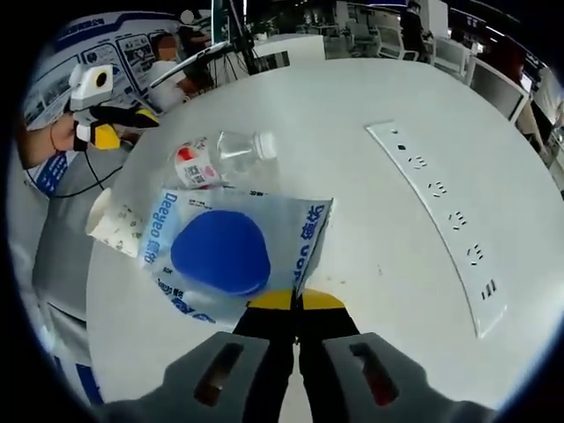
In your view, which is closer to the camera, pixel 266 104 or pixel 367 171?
pixel 367 171

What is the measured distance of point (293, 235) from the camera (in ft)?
0.451

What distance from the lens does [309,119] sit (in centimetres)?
26.6

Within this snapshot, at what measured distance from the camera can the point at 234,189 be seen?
197 millimetres

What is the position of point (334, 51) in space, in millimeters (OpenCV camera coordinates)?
(965, -3571, 3138)

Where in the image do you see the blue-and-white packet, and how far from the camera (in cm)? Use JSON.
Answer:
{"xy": [231, 251], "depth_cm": 15.3}

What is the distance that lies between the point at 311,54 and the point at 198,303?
6.784 feet

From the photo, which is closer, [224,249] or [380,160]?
[224,249]

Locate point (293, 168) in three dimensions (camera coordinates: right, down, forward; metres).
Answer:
(0.001, -0.041, 0.209)

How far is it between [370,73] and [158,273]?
60.3cm

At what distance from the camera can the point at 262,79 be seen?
44.4 centimetres

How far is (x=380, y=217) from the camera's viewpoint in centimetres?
15.7

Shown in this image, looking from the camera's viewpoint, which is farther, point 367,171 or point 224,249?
point 367,171

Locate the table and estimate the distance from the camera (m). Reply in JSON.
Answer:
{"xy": [370, 79], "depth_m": 0.348}

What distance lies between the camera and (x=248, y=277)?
0.449ft

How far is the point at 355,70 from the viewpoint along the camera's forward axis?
397 mm

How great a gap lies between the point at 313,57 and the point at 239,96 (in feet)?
5.397

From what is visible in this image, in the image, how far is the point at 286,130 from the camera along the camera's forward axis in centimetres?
25.7

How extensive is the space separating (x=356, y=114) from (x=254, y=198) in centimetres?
21.0

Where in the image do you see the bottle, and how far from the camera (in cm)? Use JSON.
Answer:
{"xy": [216, 159], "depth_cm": 18.0}
